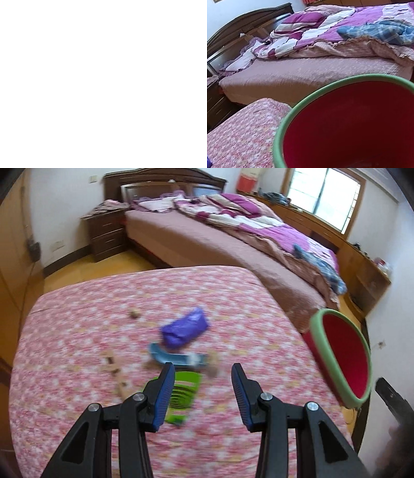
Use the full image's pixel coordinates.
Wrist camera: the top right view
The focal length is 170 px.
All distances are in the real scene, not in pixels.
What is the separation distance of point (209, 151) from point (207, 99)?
1.60 metres

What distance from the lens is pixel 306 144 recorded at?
0.966 ft

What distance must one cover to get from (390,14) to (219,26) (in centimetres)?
214.1

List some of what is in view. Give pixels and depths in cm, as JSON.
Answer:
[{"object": "bin", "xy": [358, 146], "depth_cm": 36.7}]

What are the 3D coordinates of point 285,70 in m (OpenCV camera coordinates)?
(-0.151, -0.086, 1.005)

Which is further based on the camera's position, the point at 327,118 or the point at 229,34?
the point at 229,34

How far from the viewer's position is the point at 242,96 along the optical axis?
1.47 m

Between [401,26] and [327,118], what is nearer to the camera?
[327,118]

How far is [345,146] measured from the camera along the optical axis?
0.36 metres

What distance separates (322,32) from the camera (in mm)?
1351

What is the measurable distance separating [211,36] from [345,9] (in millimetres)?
1780

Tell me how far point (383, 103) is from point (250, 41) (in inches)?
90.87

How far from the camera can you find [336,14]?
1.71 meters

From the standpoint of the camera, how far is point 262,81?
1.09m

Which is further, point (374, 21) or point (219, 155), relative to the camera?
point (374, 21)

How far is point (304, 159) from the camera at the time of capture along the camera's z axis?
10.92 inches

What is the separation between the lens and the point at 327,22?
1.58 metres

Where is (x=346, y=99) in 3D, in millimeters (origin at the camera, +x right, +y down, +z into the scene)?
(71, 30, 323)
